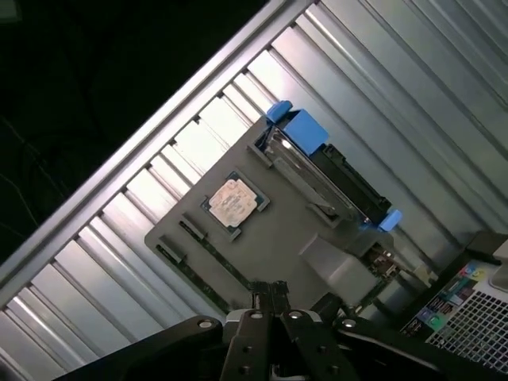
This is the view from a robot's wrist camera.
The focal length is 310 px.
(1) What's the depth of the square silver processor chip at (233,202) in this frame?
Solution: It's roughly 34.6 cm from the lens.
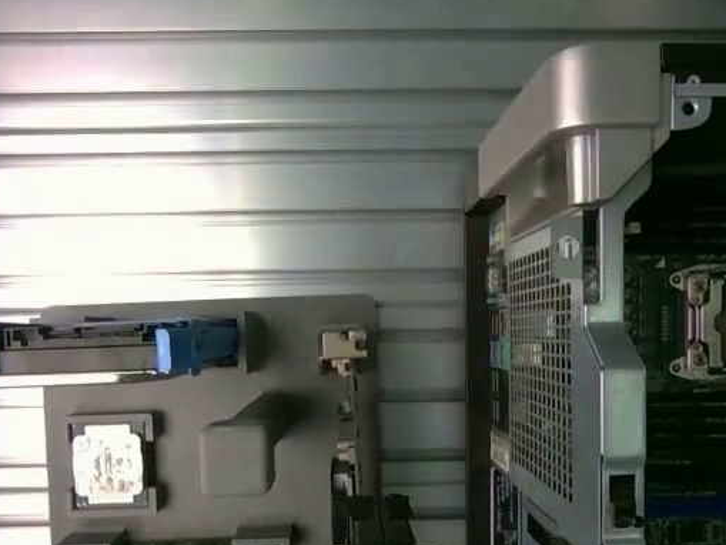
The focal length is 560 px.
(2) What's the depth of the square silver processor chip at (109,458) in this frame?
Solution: It's roughly 34.9 cm from the lens.
